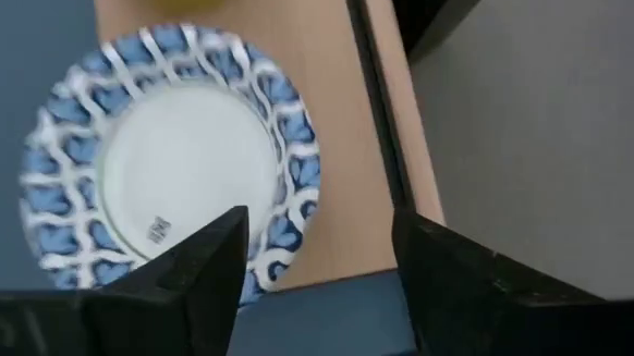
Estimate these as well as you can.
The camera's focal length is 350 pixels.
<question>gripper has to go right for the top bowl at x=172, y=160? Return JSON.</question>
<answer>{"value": false}</answer>
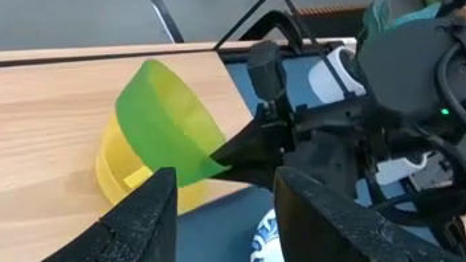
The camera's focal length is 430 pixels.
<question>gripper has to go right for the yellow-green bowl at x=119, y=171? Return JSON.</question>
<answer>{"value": false}</answer>
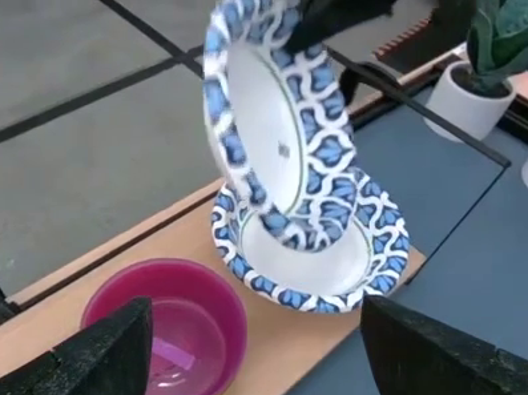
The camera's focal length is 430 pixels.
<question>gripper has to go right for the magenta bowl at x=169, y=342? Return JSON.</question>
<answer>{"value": false}</answer>
